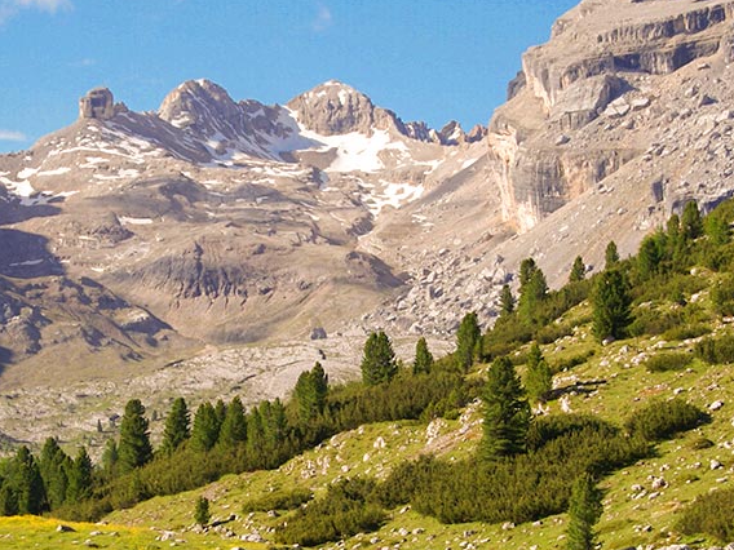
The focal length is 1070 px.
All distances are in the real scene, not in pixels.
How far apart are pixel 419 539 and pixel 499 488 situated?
6.92m

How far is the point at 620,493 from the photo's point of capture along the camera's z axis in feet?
232

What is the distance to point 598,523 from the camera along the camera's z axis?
219 feet

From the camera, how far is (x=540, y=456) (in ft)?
264

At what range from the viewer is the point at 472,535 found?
246ft

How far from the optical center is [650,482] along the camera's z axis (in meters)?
69.6

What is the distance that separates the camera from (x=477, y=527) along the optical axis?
76.1m

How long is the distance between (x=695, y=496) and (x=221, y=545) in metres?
33.7

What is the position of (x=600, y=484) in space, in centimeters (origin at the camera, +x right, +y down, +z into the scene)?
(1578, 1439, 7406)

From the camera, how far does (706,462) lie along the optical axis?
68158 mm

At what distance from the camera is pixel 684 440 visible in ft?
244

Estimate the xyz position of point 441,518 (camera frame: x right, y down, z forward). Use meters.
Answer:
(5.40, 18.11, 79.37)

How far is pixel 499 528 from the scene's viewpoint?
7392 cm

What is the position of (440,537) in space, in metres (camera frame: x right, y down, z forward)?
(5.14, 18.94, 76.89)
